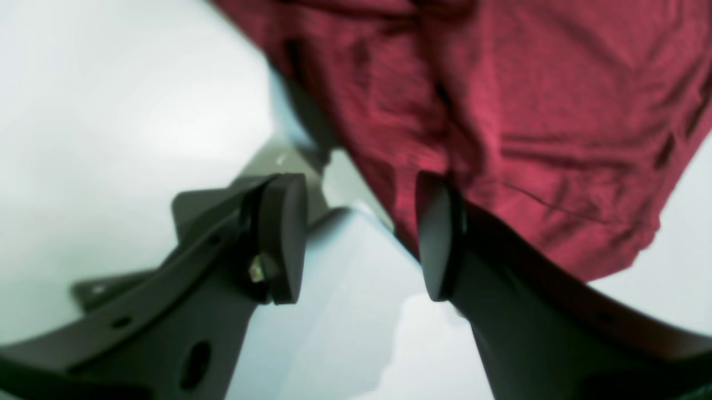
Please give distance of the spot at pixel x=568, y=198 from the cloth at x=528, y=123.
~2.1 inches
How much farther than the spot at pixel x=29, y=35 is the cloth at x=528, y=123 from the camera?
~3.0 inches
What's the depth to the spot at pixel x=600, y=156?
~6.6 inches
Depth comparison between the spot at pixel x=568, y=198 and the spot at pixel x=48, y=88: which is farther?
the spot at pixel x=568, y=198
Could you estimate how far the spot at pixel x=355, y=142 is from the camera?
~4.2 inches
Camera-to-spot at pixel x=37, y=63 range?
~2.9 inches
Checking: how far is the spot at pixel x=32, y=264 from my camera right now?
~3.4 inches
